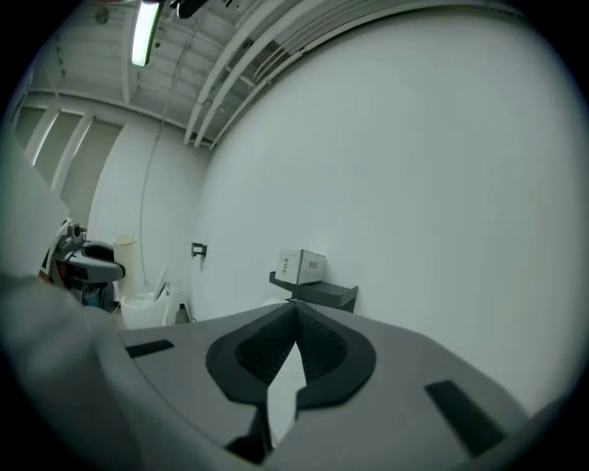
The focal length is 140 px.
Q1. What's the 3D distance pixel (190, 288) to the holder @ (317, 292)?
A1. 1844 mm

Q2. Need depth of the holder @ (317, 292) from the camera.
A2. 222 mm

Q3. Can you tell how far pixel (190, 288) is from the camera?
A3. 1392 mm

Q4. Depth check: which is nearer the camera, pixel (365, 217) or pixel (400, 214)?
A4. pixel (400, 214)

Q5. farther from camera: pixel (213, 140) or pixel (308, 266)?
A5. pixel (213, 140)

